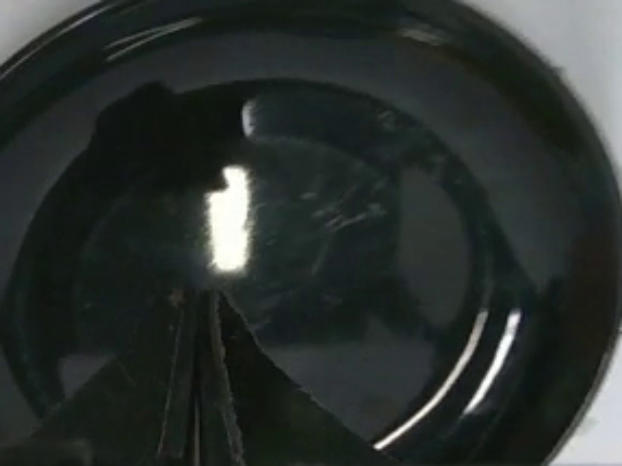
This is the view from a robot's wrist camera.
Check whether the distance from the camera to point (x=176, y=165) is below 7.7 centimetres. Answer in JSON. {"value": false}
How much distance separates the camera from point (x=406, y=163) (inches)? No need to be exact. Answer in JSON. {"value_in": 7}
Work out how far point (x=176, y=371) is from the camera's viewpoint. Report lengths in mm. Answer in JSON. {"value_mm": 100}
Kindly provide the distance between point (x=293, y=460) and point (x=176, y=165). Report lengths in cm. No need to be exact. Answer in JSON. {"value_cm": 10}
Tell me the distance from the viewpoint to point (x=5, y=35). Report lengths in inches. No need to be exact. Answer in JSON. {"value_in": 6}
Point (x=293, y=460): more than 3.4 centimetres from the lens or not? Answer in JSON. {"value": true}
